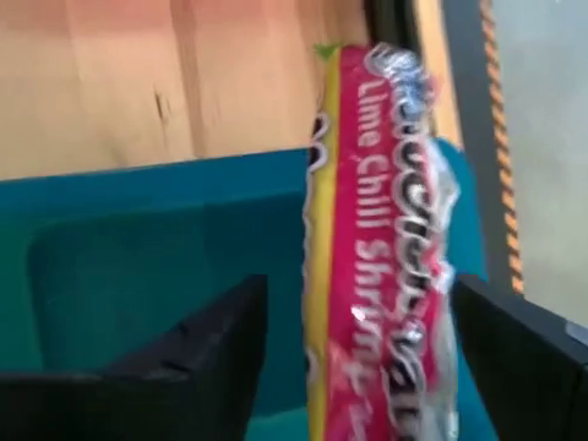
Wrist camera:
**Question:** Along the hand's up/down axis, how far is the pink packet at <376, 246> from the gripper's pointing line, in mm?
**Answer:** 20 up

